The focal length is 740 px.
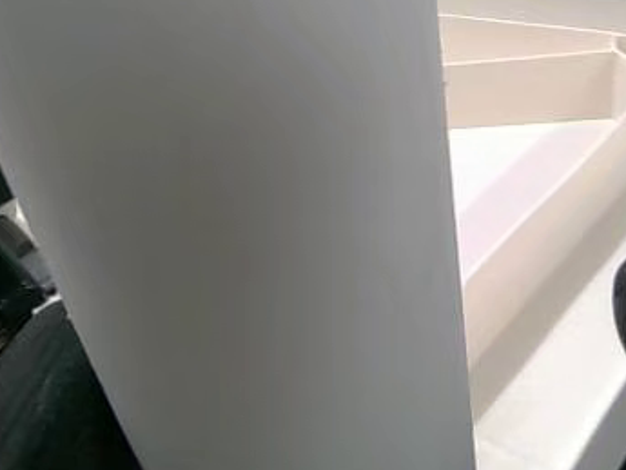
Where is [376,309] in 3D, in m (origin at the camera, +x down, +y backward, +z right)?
(0.006, -0.061, 0.005)

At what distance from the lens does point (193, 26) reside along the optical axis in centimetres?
5.1

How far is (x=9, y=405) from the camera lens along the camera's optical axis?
2.56 inches

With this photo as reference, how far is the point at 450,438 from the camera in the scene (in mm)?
74

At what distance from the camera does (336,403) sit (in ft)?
0.20

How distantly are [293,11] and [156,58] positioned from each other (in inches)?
0.40

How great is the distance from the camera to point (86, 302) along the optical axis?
6.1 cm

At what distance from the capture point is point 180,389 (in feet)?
0.20

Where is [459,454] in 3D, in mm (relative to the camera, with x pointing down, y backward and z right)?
(23, -77, 15)

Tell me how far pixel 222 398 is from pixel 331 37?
0.03m

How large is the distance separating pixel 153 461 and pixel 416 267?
3.0cm

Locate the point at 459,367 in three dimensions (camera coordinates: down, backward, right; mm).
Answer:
(13, -73, 15)

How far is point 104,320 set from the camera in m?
0.06

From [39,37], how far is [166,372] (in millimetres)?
28

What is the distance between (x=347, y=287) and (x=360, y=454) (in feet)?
0.05

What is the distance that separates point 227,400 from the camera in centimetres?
6.1

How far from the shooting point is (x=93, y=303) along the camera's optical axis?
61 mm
